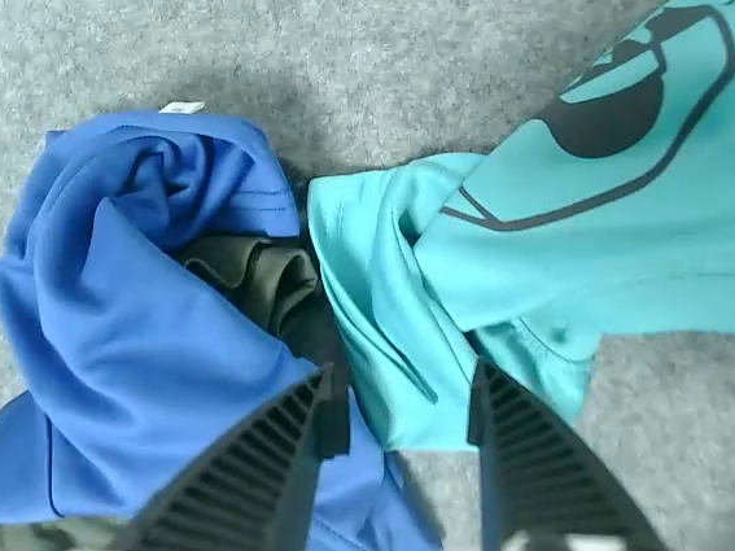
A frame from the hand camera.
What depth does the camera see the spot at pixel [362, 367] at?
The z-distance from the camera to the spot at pixel [362, 367] is 24.7 cm.
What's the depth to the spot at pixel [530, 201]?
The range from the camera to the spot at pixel [530, 201] is 20.8 cm.
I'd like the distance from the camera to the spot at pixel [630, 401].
The distance between the lens and the spot at pixel [630, 401] is 23.2 cm.
